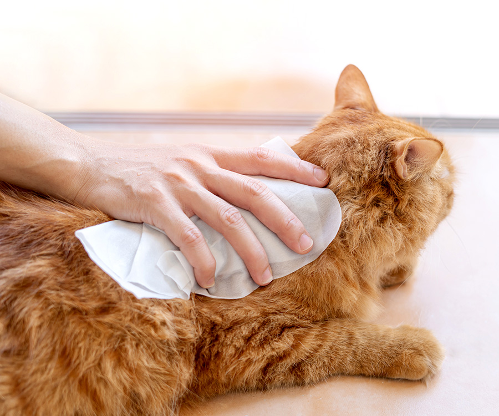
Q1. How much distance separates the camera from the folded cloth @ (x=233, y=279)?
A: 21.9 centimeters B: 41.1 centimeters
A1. B

